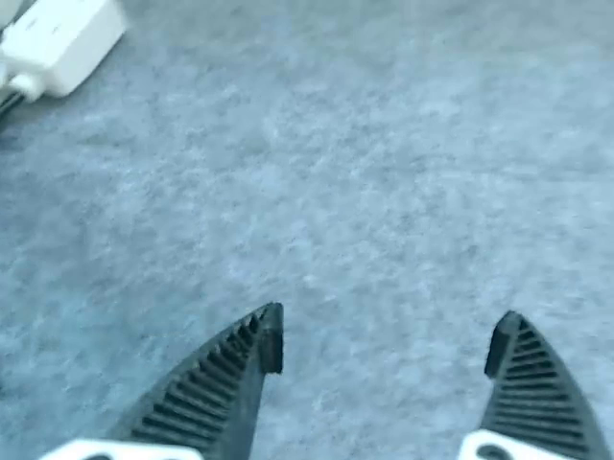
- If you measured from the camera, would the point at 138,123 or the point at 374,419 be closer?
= point at 374,419
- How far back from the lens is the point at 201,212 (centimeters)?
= 17.6
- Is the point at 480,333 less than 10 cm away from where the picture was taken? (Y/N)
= N
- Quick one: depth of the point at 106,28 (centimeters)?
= 19.2
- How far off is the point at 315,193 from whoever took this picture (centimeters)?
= 18.5
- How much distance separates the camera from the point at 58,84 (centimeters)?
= 18.4
